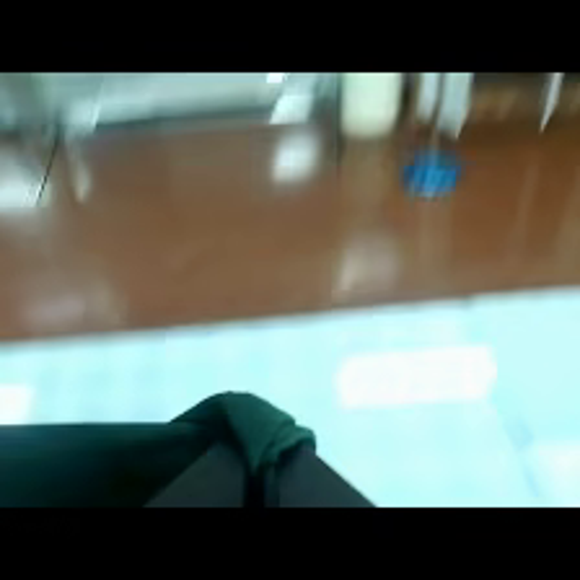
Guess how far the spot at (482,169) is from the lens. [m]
0.960 m
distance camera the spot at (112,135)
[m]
1.138 m
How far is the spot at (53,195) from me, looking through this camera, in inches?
40.2 in
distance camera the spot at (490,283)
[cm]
79.3 cm
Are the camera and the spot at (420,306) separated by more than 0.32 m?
yes
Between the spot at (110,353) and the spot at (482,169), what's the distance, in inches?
25.8 in
